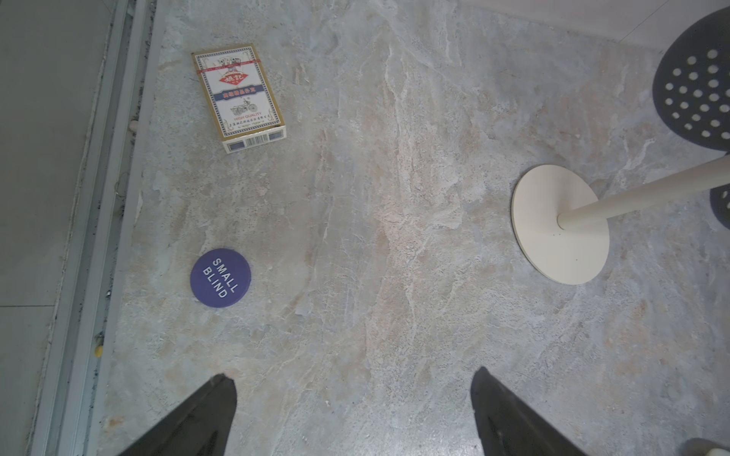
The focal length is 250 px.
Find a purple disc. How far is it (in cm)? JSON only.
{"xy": [221, 271], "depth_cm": 21.7}
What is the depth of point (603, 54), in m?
0.388
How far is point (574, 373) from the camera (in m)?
0.272
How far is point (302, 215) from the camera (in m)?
0.245
